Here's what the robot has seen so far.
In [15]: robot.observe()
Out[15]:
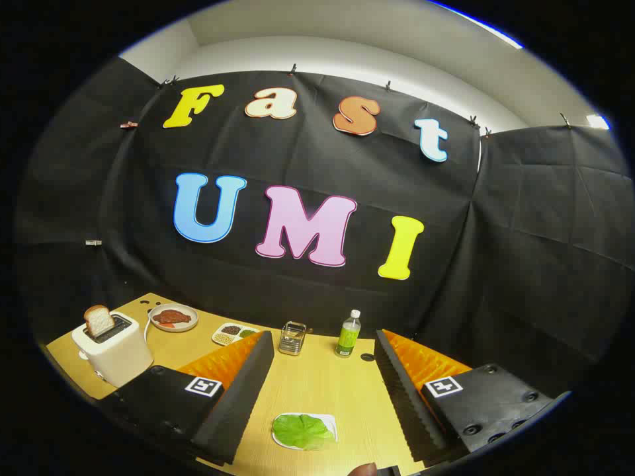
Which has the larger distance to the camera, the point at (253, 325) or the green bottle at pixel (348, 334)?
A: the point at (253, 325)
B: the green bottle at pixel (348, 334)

A

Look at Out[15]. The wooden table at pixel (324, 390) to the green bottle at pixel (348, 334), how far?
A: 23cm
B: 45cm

A

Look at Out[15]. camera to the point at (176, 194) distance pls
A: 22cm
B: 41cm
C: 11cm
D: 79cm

D

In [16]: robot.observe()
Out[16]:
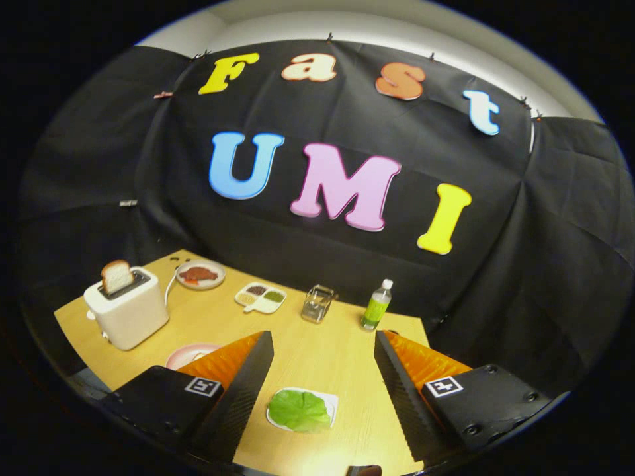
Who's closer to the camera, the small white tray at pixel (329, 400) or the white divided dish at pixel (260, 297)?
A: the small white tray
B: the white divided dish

A

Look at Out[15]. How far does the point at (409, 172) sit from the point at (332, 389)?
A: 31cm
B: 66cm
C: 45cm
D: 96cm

D

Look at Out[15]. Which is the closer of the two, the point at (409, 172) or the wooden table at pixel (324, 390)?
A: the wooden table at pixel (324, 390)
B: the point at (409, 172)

A

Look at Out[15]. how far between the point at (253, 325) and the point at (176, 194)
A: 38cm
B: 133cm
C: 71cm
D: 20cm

C

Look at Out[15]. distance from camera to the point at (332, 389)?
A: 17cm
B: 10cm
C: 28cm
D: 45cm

D

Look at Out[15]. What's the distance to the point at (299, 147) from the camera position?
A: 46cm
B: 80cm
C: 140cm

B

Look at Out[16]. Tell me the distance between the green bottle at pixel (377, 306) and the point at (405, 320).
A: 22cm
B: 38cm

A

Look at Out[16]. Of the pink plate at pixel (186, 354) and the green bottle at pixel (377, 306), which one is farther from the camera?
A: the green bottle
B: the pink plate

A

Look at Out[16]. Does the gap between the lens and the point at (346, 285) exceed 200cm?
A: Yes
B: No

B

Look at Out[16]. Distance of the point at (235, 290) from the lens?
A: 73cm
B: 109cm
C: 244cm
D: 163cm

A

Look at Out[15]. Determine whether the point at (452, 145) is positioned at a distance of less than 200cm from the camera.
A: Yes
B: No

A

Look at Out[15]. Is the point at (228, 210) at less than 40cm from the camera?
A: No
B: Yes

A

